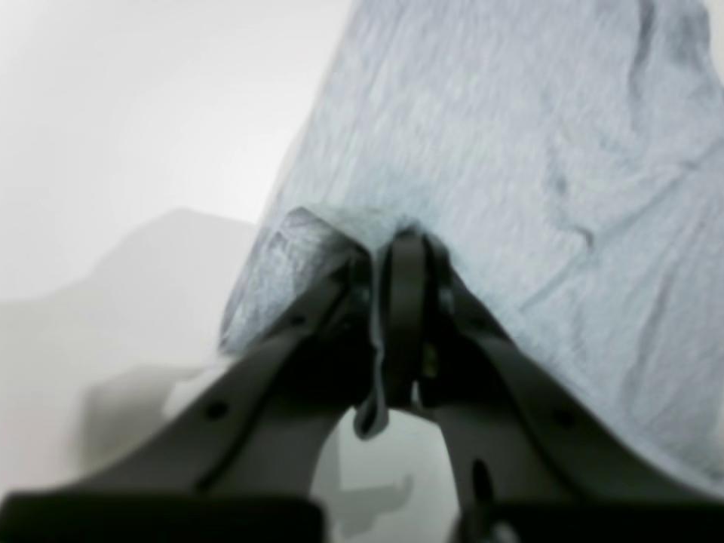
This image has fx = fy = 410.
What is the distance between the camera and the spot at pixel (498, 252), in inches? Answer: About 9.0 in
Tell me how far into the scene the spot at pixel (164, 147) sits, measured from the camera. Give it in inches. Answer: About 5.5 in
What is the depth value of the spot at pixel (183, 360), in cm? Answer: About 15.0 cm
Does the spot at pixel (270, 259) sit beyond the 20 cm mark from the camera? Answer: No
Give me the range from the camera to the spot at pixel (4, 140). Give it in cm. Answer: About 12.1 cm
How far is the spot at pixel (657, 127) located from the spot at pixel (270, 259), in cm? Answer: About 32.8 cm
